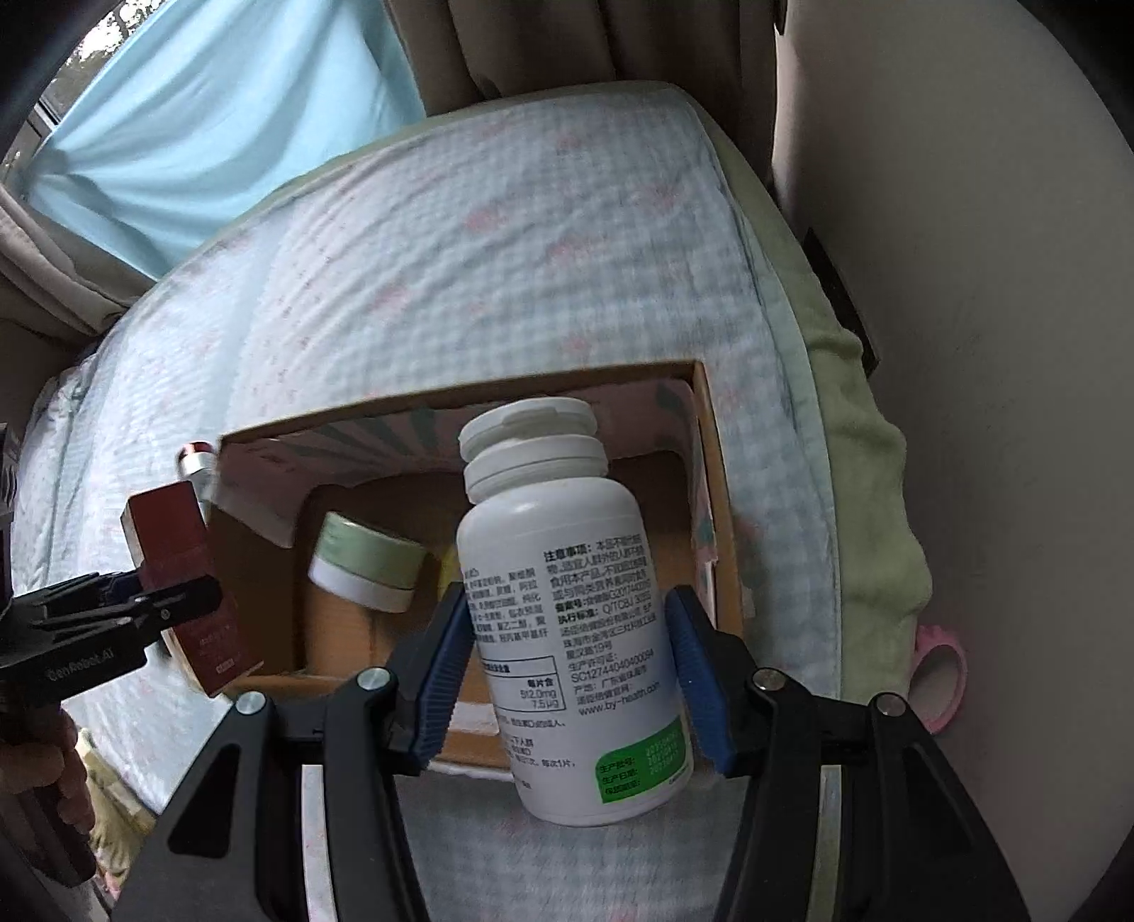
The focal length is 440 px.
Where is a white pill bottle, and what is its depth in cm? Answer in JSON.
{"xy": [560, 584], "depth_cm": 9.1}
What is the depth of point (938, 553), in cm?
31.2
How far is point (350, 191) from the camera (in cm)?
41.6
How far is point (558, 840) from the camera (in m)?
0.199
